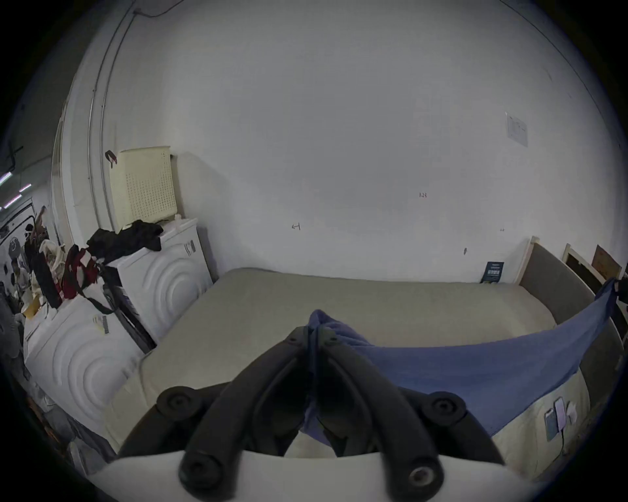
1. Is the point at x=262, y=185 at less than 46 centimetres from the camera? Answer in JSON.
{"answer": false}
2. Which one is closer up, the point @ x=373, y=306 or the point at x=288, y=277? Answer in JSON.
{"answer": "point @ x=373, y=306"}
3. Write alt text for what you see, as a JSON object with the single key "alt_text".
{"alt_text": "Wide-angle view from a robot's black gripper of a blue cloth stretched out over a beige surface by a plain wall, with white appliances and a pile of dark items on the left."}
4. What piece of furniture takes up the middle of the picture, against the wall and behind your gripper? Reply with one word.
Bed
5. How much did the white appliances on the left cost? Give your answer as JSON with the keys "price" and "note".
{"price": null, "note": "The price can't be told from this photo."}
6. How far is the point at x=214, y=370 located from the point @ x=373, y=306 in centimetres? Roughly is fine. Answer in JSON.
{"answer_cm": 68}
